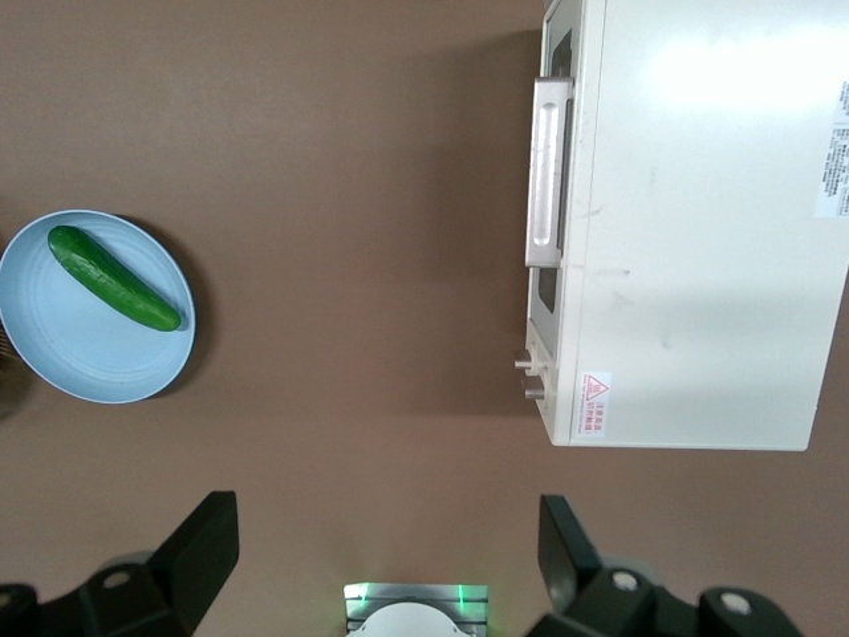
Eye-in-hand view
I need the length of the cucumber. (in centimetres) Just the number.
16.2
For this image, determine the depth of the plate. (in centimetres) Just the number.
60.8
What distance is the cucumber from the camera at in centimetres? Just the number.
54.7
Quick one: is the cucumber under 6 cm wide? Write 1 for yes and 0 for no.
1
